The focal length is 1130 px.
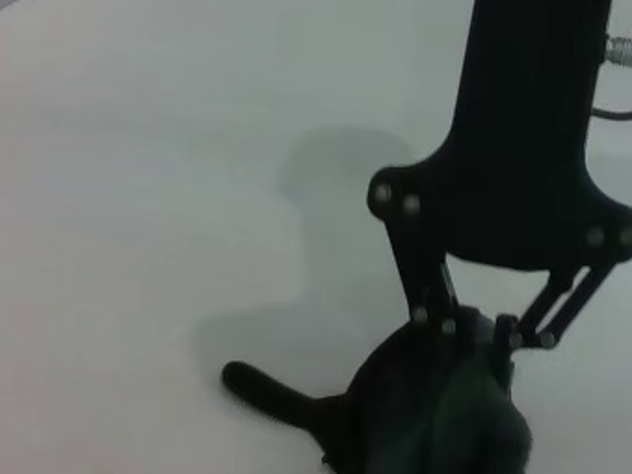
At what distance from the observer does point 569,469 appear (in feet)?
1.369

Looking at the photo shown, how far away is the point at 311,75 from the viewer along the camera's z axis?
696 mm

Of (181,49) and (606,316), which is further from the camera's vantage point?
(181,49)

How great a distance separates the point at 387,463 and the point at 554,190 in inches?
4.02

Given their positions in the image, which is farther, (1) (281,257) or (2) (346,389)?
(1) (281,257)

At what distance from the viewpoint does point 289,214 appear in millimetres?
558

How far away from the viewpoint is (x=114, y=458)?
413 mm

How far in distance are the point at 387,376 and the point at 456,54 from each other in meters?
0.398

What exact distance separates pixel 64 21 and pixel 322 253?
0.305m

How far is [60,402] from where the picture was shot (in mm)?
437

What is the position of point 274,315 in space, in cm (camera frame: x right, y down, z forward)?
(-1.8, 3.4, 48.9)

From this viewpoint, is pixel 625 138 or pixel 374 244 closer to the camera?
pixel 374 244

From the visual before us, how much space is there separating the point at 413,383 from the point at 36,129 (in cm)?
32.3

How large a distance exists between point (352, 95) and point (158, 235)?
0.621 feet

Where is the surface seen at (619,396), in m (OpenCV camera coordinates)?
(0.123, 0.065, 0.454)

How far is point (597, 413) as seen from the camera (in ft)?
1.458

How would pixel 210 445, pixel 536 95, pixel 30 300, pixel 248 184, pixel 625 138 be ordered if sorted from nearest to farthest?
pixel 536 95
pixel 210 445
pixel 30 300
pixel 248 184
pixel 625 138

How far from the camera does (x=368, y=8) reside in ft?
2.620

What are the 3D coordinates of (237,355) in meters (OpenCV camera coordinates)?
(-0.032, 0.049, 0.464)

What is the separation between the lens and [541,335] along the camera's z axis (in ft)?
1.314

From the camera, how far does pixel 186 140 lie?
0.617 meters

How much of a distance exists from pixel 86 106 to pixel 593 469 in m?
0.359

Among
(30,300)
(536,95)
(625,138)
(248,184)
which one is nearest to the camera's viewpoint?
(536,95)
